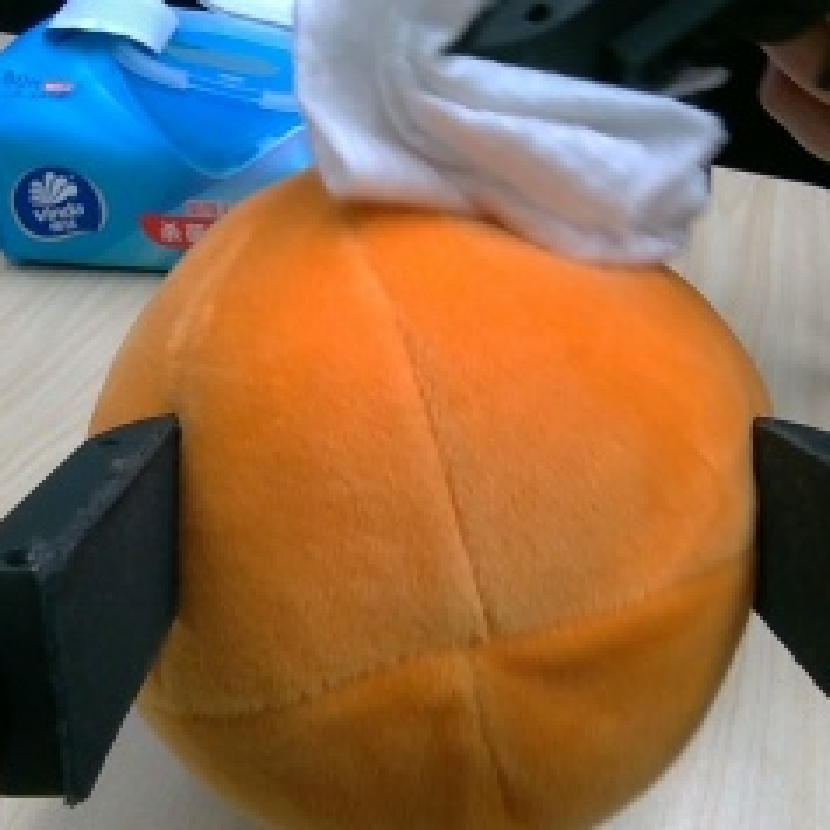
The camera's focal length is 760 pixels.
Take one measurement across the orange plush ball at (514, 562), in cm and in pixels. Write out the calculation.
Real size ≈ 6.7 cm
Edge pixels: (182, 470), (745, 626)
Size in pixels = √((745 − 182)² + (626 − 470)²) = 584 px
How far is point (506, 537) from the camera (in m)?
0.07
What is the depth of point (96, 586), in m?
0.07
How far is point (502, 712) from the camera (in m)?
0.07
